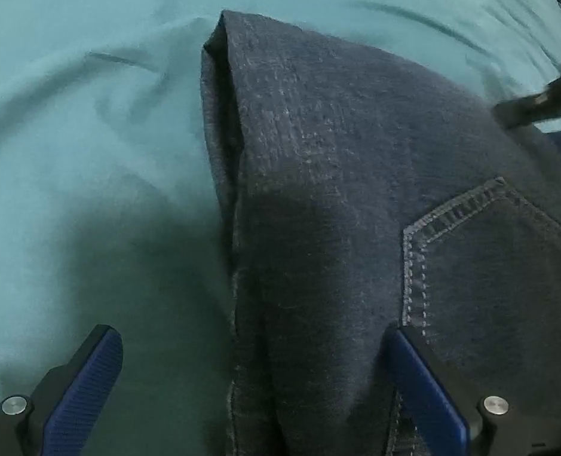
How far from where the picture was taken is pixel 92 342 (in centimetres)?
9.3

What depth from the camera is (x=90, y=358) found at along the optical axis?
0.087 m

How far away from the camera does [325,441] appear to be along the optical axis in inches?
4.10

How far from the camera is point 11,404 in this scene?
0.202 feet

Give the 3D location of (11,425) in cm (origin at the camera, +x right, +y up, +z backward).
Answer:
(-5.7, -4.3, -5.5)

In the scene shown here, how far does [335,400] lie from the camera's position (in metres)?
0.106

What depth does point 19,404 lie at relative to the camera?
0.062 meters

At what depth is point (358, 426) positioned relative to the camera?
106mm

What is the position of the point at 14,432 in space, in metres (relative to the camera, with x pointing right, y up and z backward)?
(-0.054, -0.043, -0.053)

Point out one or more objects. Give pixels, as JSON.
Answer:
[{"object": "single back pocket", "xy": [488, 257]}]

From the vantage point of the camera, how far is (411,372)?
0.098 m
